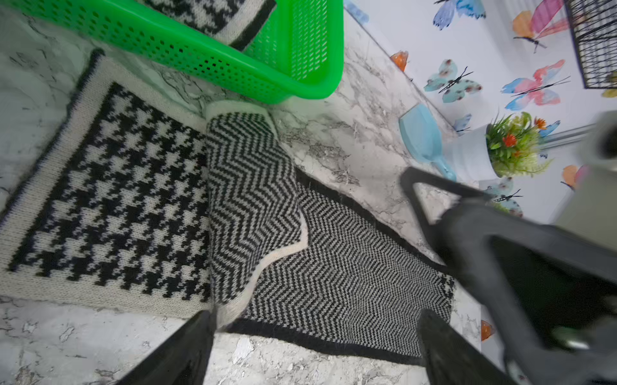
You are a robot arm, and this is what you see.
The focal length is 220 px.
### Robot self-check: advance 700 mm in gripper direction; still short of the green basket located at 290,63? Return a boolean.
false

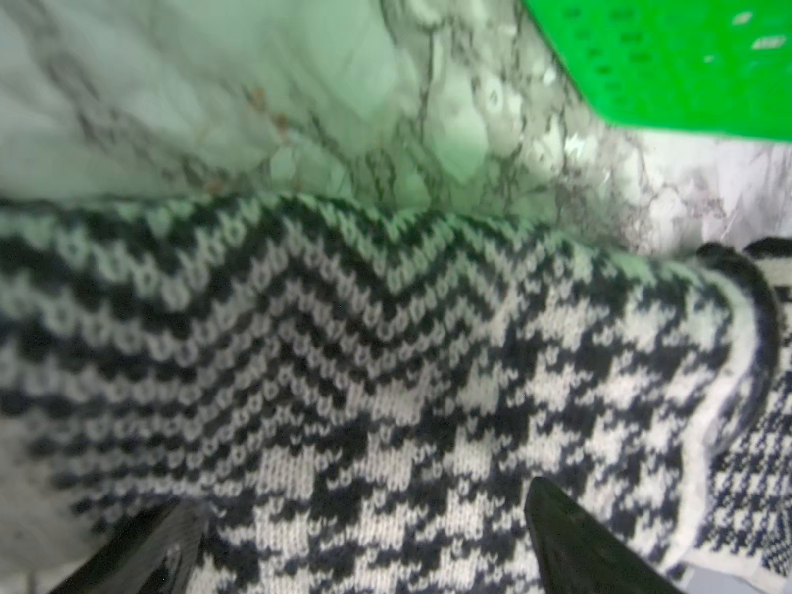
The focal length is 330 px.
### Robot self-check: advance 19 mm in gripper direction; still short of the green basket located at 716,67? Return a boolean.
true

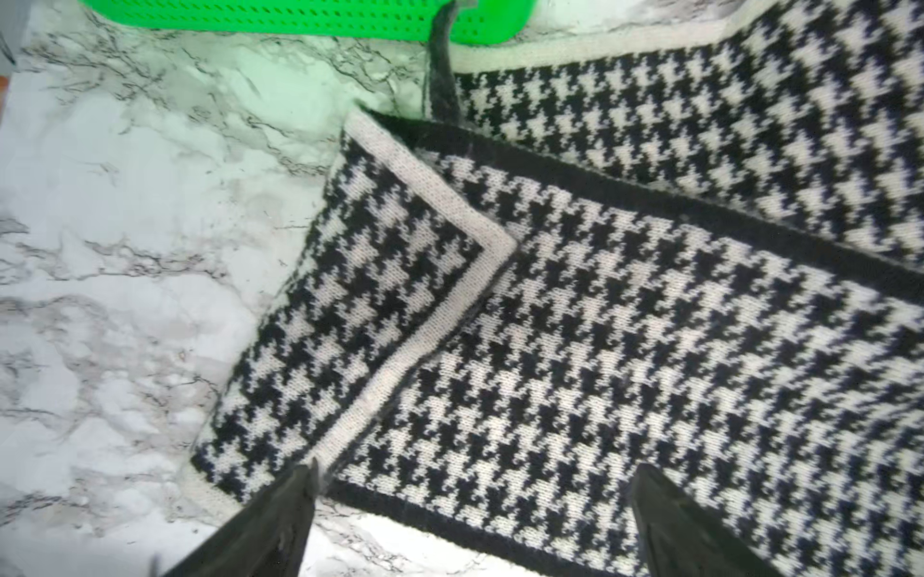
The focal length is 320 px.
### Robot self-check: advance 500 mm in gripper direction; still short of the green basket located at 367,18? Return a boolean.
false

